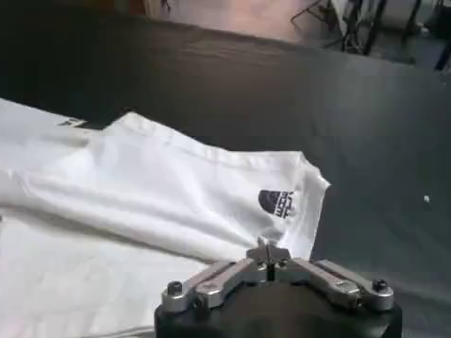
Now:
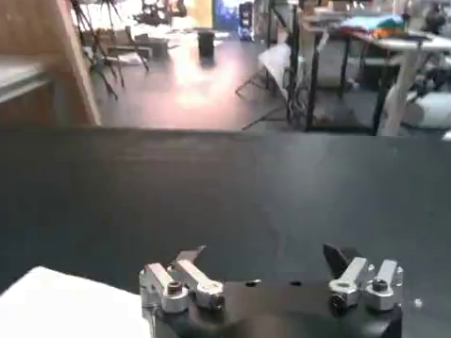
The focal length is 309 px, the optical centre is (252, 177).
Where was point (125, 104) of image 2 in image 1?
[177, 15]
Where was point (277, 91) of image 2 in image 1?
[336, 25]
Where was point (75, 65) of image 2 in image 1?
out of view
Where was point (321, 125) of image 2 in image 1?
hidden
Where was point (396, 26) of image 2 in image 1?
out of view
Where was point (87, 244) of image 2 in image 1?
[154, 111]
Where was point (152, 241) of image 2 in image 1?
[208, 118]
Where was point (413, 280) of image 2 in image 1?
[432, 188]
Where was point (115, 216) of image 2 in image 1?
[177, 95]
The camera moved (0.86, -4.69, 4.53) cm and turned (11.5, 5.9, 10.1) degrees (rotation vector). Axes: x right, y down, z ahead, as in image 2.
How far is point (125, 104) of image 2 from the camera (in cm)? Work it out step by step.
In image 1: (177, 15)
Lens distortion: small
Without the rotation = (177, 15) rotated by (-11.5, -5.9, -10.1) degrees = (128, 100)
Disparity in y = 100 - 104 = -4 px, too small to triangulate
Estimated depth ≈ 311.9 cm
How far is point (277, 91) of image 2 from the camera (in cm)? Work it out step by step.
In image 1: (336, 25)
Lens distortion: small
Without the rotation = (336, 25) rotated by (-11.5, -5.9, -10.1) degrees = (278, 89)
Disparity in y = 89 - 91 = -2 px, too small to triangulate
Estimated depth ≈ 347.9 cm
